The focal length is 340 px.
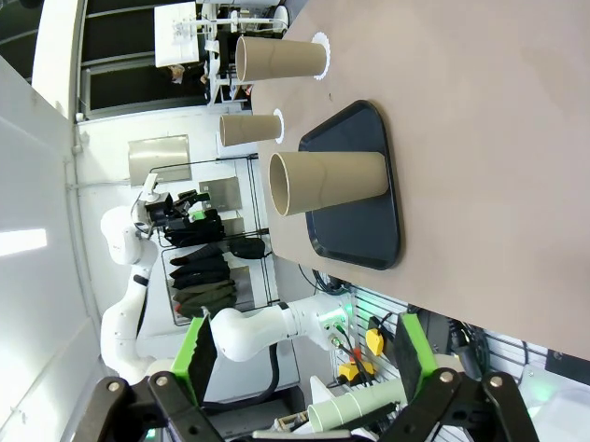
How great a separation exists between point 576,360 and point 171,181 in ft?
13.930

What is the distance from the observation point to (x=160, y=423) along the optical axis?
0.090m

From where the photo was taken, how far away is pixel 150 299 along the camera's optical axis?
3.955 m

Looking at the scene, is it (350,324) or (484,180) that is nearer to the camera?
(484,180)

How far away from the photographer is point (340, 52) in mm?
538

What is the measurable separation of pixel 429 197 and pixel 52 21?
15.685 ft

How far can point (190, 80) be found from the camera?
410.7 centimetres

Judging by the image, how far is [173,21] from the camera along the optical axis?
270.1 cm

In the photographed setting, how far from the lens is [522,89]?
247mm

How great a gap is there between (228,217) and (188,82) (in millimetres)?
1892

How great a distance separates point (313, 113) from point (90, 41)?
4487 millimetres

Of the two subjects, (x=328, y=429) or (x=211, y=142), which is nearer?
(x=328, y=429)

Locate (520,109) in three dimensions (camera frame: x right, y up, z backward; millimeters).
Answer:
(209, 105, -255)

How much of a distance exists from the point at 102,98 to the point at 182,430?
4.720 metres

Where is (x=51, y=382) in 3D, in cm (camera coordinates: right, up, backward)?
(-203.1, -132.9, -207.0)

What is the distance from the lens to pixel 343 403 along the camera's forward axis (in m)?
0.653

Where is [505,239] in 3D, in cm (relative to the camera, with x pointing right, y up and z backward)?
(21.3, -1.7, -29.8)

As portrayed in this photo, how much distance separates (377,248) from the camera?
53.3 centimetres

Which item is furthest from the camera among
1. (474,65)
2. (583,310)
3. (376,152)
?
(376,152)

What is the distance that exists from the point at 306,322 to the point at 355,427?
1.258ft

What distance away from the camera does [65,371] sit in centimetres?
241.7

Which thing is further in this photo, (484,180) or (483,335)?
(483,335)

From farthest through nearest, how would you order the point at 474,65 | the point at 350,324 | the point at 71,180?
the point at 71,180 > the point at 350,324 > the point at 474,65
